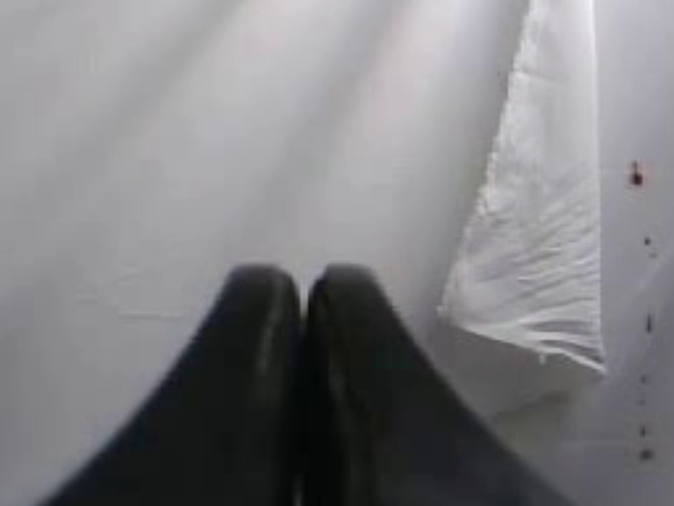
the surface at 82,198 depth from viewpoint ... 4.1 feet
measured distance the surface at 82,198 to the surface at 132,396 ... 0.6 feet
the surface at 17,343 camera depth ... 4.1 feet
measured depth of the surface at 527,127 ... 3.9 feet
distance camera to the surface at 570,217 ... 3.9 feet
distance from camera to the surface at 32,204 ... 4.1 feet
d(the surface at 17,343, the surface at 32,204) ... 0.4 feet
